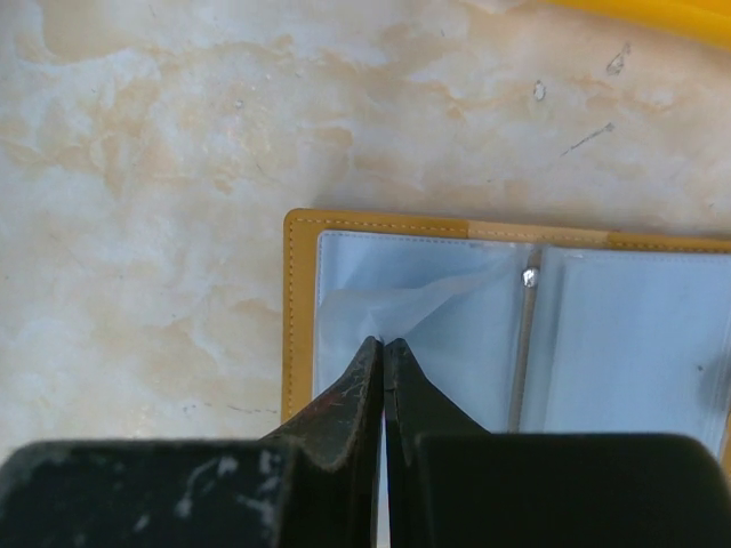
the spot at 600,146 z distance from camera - 15.4 cm
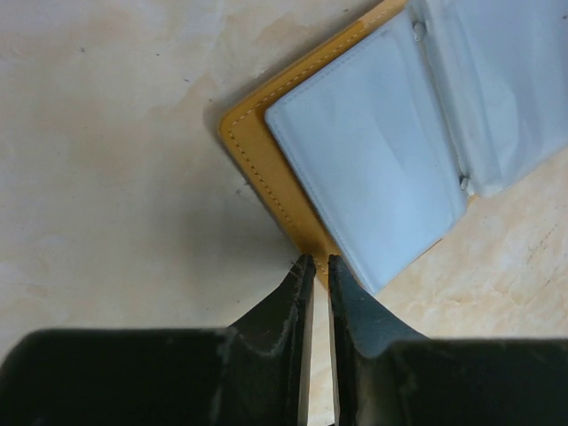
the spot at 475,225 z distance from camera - 19.1 cm
